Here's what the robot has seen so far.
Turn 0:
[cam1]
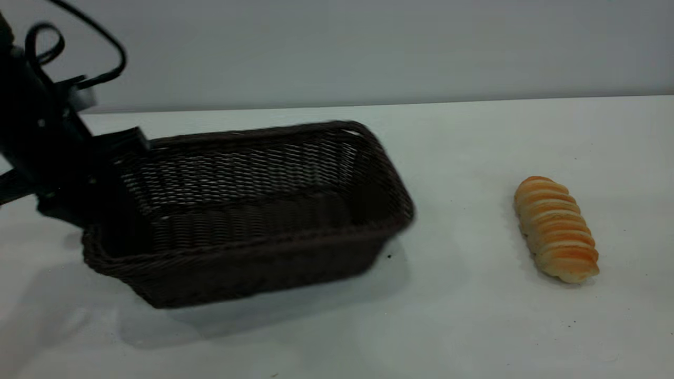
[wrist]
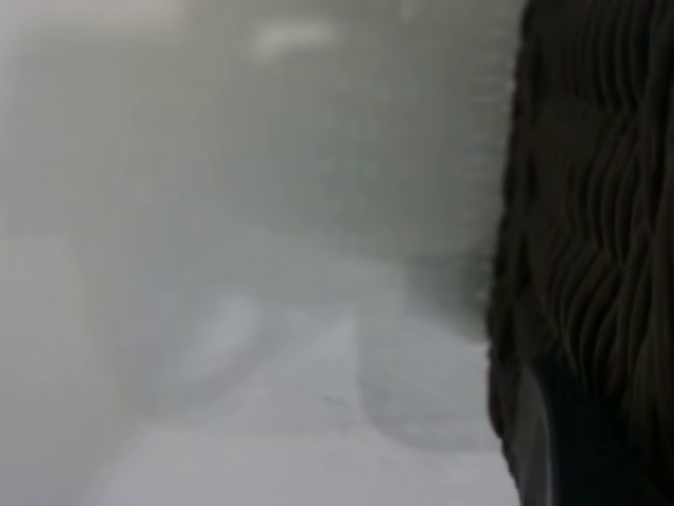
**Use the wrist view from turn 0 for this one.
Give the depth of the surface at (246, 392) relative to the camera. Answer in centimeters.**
21.2 centimetres

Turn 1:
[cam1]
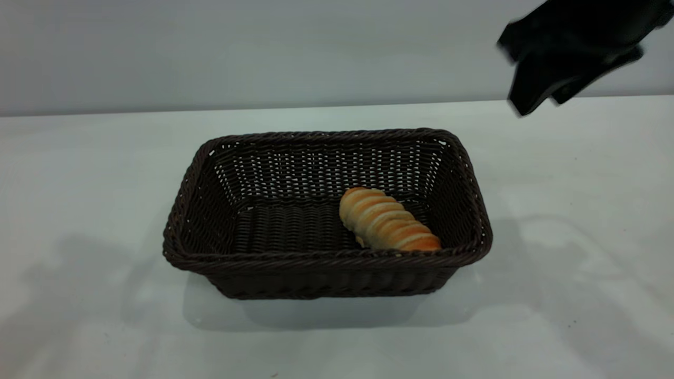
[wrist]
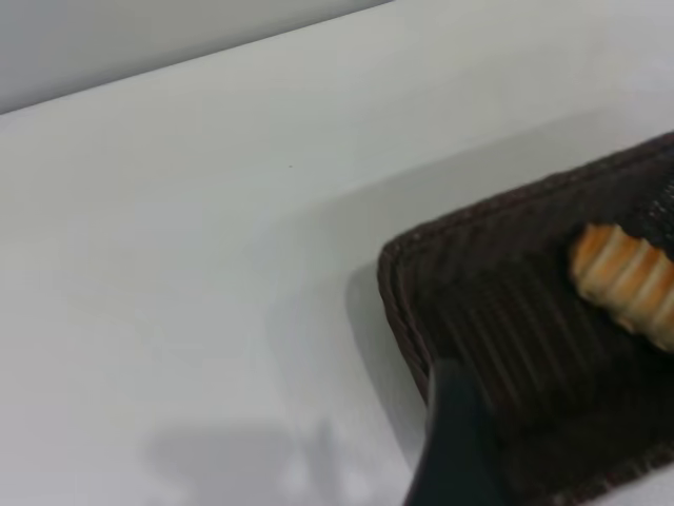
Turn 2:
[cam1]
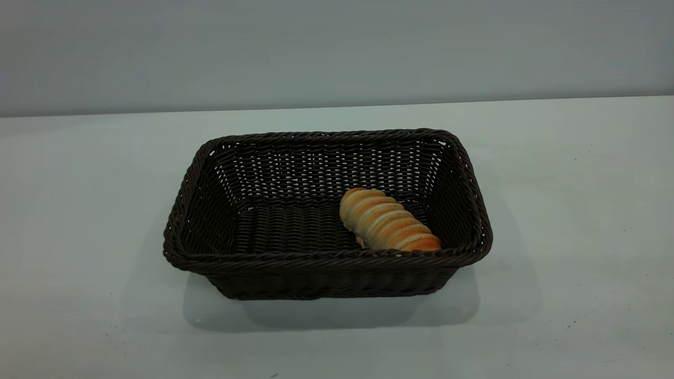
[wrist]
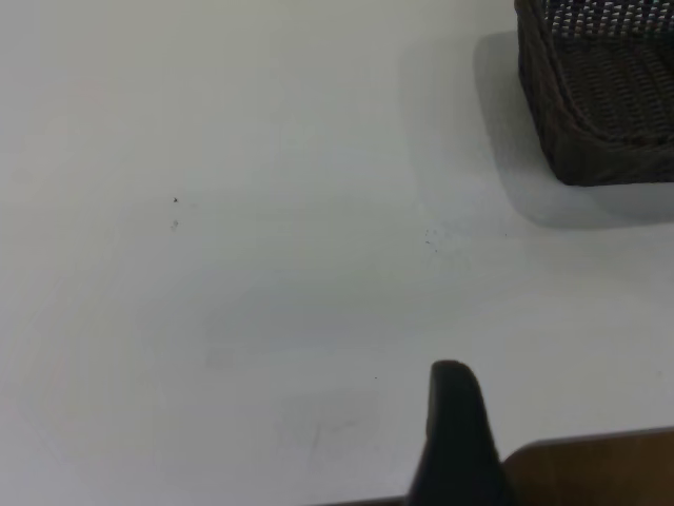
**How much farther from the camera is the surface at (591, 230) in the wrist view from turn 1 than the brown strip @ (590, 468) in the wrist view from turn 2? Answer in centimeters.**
10.1 centimetres

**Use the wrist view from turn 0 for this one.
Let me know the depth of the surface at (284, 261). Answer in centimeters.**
19.7 centimetres

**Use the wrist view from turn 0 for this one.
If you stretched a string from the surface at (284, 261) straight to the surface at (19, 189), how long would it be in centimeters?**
7.4 centimetres

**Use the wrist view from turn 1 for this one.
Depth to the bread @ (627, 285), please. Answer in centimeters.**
48.0 centimetres

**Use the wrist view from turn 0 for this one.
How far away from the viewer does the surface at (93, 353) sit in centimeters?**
19.5 centimetres

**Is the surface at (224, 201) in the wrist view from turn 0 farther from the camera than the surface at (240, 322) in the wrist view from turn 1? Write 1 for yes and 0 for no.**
0

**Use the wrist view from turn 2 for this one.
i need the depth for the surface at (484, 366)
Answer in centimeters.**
43.6 centimetres

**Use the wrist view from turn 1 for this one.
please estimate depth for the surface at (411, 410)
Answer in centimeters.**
49.2 centimetres

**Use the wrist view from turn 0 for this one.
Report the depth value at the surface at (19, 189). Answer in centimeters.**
17.3 centimetres

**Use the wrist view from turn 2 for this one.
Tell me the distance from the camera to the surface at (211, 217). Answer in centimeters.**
48.7 centimetres

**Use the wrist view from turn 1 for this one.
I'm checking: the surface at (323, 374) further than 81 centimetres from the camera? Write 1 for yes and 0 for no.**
0

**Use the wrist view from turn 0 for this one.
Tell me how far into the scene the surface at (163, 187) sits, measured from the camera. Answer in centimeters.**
18.1 centimetres

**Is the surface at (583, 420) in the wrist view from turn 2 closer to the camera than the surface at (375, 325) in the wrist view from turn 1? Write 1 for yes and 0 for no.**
1

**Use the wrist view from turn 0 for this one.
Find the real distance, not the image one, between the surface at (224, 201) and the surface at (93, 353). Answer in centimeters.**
6.2 centimetres

